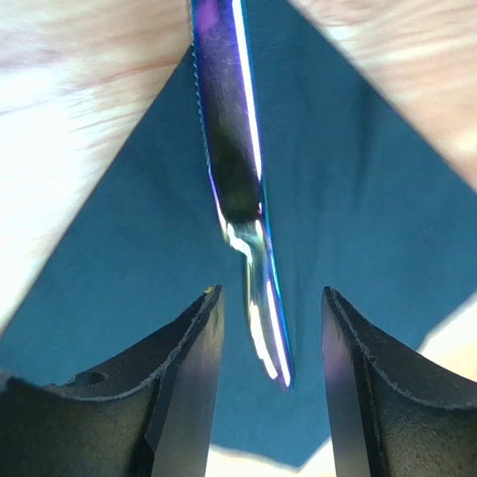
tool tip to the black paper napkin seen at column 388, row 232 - 8.0 centimeters
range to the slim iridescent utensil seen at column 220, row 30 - 13.8 centimeters
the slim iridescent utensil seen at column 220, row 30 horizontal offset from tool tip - left by 1.7 centimeters
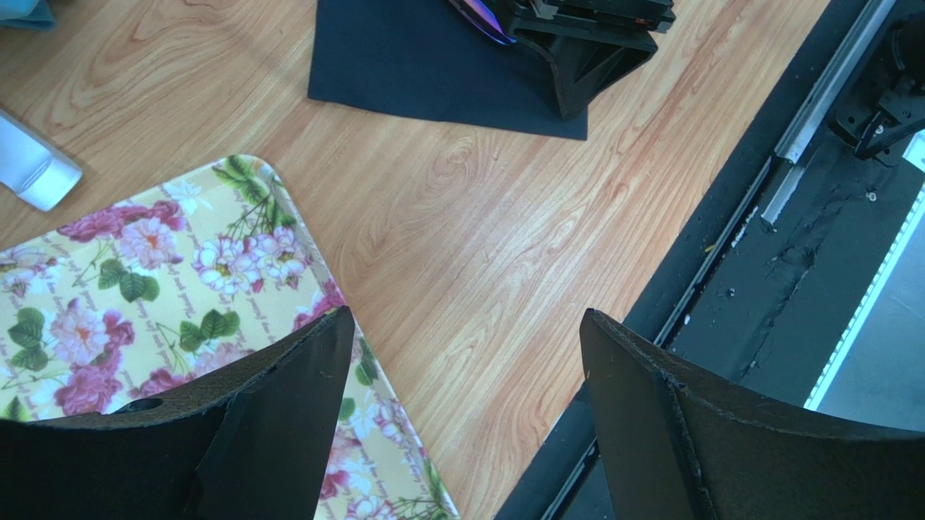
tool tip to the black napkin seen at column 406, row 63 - 24.1 centimeters
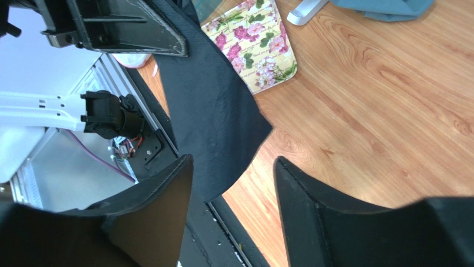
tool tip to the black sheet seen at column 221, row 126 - 4.4 centimeters
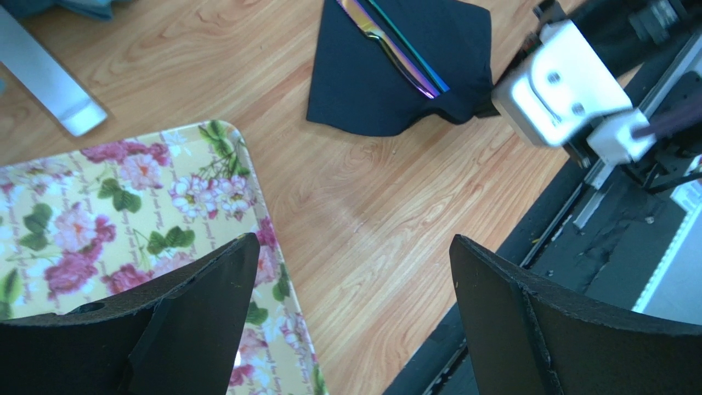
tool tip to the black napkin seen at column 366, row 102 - 24.5 centimeters
